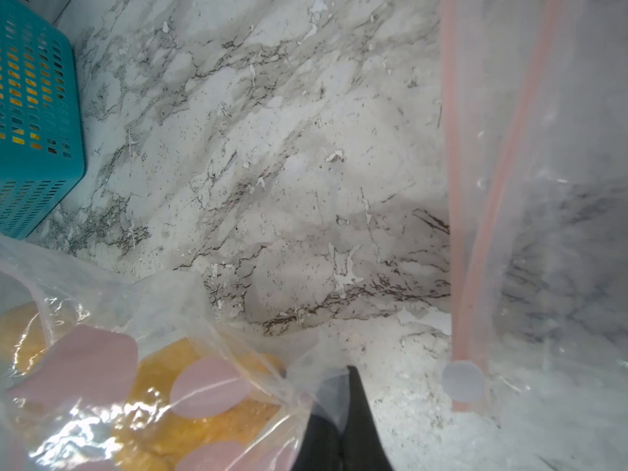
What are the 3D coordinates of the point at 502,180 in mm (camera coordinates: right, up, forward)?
(84, 23, 112)

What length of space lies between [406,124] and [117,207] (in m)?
0.320

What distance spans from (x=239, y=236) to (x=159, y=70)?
0.187 meters

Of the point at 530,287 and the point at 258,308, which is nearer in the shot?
the point at 530,287

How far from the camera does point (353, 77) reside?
0.500 feet

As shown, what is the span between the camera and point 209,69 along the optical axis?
0.224 metres

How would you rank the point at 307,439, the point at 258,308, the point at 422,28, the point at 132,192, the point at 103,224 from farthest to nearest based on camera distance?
the point at 103,224 → the point at 132,192 → the point at 258,308 → the point at 422,28 → the point at 307,439

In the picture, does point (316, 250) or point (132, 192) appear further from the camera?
point (132, 192)

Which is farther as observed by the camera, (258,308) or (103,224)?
(103,224)

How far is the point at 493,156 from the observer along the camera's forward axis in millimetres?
114

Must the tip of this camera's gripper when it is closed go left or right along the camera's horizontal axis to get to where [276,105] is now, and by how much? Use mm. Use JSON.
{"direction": "left", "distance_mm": 33}

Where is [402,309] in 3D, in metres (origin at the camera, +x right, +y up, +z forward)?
(0.047, -0.036, 0.136)

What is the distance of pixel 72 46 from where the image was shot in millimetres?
382

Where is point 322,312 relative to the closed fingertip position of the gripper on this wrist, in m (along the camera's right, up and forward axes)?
(-0.002, 0.006, 0.068)

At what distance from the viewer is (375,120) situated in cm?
14.5

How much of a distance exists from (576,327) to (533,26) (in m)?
0.119

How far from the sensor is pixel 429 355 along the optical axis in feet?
0.421

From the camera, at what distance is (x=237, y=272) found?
0.670ft

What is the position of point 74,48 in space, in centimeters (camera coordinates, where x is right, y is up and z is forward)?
(-32.2, 23.6, 37.8)

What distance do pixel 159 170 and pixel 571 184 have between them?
11.93 inches

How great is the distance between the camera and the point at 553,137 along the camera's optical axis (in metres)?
0.102

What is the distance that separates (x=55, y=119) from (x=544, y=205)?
1.554 feet

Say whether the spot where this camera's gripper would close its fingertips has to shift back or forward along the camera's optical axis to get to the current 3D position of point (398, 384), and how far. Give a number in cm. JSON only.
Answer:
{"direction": "forward", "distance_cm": 4.2}

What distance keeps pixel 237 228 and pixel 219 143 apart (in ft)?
0.219

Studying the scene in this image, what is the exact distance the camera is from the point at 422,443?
13.0cm

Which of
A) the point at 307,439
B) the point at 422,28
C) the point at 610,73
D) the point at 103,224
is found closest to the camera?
the point at 307,439

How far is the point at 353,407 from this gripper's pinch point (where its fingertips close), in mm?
23
